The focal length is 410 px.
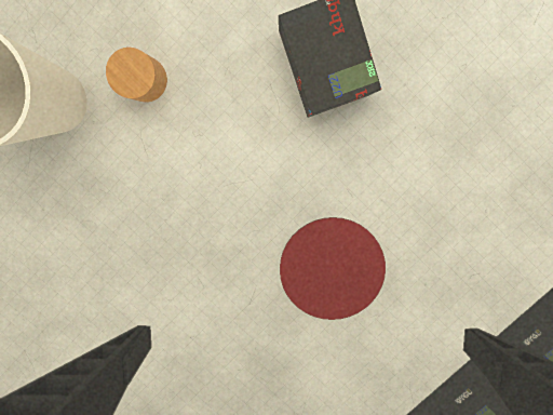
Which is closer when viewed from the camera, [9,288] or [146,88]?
[146,88]

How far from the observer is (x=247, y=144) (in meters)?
0.358

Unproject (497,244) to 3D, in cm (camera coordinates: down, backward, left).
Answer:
(3.3, -37.0, -19.9)

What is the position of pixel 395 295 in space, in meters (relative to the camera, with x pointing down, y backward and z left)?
(0.081, -0.379, -0.110)

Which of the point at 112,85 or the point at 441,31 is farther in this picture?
the point at 441,31

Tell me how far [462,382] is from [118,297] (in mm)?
1066

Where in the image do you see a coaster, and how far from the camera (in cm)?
(332, 268), 37.2 cm

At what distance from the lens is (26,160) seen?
364 mm

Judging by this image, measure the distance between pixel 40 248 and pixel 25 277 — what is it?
0.108 ft

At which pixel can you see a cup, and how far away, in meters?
(43,99), 0.275 meters

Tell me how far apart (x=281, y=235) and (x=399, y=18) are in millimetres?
207

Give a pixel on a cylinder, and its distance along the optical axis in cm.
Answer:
[136,75], 31.6 cm

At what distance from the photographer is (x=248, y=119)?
0.355 meters

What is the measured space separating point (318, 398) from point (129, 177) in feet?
0.898

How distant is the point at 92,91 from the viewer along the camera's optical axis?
353 mm

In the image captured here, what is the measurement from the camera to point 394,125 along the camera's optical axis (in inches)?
13.91

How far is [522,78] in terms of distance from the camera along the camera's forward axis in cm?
34.5

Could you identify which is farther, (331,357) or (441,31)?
(331,357)

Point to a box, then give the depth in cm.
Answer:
[328,54], 29.9 cm

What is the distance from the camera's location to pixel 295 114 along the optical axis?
353mm

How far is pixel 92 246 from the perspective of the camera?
1.235 feet
